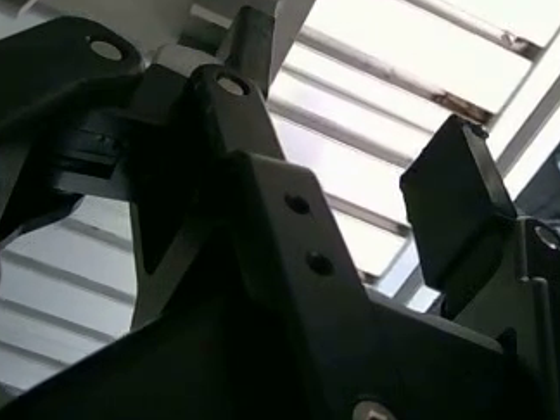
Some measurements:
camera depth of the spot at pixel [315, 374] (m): 0.07
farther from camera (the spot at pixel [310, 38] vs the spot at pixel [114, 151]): spot at pixel [310, 38]
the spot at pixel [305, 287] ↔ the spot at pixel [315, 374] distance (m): 0.01
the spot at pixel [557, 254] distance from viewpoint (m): 0.12
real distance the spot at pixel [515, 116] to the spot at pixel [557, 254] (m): 0.23
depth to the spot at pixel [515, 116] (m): 0.33
